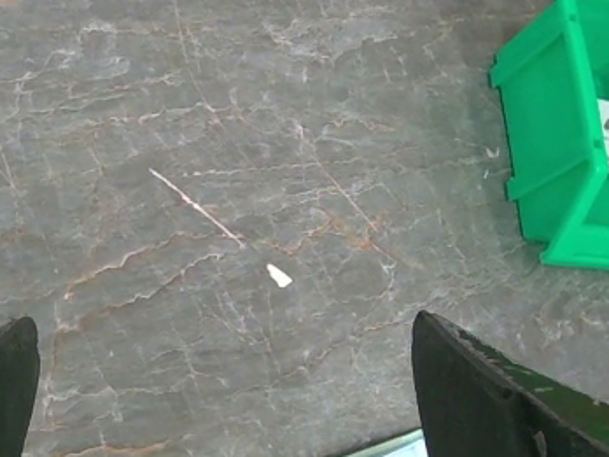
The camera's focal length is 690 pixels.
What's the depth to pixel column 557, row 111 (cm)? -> Around 45.3 centimeters.
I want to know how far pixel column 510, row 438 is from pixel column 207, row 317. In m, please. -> It comes to 0.278 meters.
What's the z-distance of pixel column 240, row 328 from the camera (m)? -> That's 0.371 meters.
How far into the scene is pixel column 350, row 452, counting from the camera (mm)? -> I'd say 373 millimeters.
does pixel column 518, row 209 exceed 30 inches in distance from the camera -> no
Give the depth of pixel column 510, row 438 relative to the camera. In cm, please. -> Looks like 10.1 centimeters.
